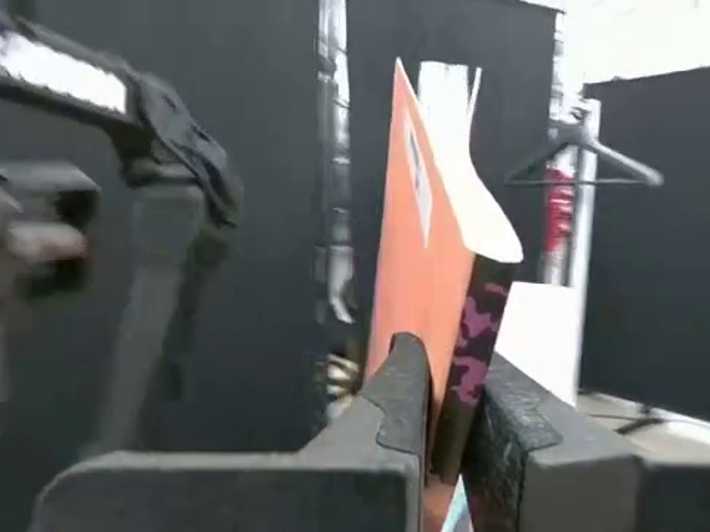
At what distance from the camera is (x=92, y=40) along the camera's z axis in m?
1.06

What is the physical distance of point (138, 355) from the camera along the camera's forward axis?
0.37 metres

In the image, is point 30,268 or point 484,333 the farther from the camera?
point 30,268

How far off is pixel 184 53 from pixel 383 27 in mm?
556

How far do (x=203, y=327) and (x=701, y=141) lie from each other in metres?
2.34

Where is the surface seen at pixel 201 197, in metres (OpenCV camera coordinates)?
(-0.117, -0.053, 0.378)

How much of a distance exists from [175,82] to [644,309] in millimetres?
2420

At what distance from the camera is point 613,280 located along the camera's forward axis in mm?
2514

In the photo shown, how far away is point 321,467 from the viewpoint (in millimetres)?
35

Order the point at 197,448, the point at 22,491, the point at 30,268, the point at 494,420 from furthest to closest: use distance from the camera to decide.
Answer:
the point at 197,448
the point at 22,491
the point at 30,268
the point at 494,420

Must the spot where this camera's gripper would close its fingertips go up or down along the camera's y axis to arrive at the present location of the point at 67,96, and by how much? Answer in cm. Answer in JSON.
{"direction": "up", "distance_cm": 11.9}

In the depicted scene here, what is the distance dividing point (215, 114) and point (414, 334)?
1206 millimetres

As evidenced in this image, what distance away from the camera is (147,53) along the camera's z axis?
3.640 ft

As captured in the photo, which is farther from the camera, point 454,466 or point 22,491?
point 22,491

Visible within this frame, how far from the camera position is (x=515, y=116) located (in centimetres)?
155.1

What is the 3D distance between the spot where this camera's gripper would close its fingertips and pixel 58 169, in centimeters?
17.0

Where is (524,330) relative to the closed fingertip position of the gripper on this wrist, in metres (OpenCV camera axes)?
(0.125, 0.036, 0.288)

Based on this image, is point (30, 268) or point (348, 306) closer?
point (30, 268)

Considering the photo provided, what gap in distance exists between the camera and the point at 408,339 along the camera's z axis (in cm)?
10.0

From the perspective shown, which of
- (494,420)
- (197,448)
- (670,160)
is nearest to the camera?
(494,420)

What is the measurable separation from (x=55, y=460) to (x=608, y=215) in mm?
2555

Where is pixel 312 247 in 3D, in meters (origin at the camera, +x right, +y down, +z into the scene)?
(-0.113, -0.051, 1.329)

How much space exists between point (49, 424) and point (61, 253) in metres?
1.09

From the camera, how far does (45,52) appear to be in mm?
281

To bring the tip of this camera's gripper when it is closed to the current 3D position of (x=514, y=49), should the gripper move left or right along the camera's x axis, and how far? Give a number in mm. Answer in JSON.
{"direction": "right", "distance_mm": 504}

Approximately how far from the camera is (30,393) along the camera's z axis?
106.1 centimetres

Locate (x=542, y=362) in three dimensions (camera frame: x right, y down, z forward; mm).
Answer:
(158, 82, 392)
